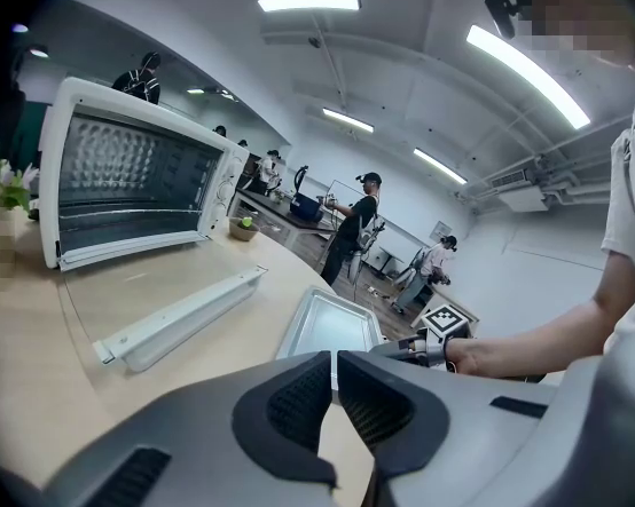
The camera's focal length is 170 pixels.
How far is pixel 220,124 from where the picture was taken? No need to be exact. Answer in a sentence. The estimated depth of pixel 220,124 from the camera is 3551mm.
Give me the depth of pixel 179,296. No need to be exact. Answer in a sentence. Pixel 179,296 lies at roughly 255mm from the camera.
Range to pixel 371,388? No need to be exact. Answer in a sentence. From where the picture was taken, pixel 371,388 is about 66mm away.
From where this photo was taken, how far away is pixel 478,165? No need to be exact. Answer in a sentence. The estimated depth of pixel 478,165 from the camera is 2592mm.
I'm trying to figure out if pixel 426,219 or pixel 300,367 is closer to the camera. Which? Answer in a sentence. Comparing how far pixel 426,219 and pixel 300,367 are from the camera, the nearer is pixel 300,367.
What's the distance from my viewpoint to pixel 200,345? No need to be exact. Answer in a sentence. Pixel 200,345 appears at a camera distance of 205mm.
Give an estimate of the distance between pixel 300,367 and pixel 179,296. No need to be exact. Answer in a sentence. From pixel 300,367 to pixel 179,296 it is 290mm.
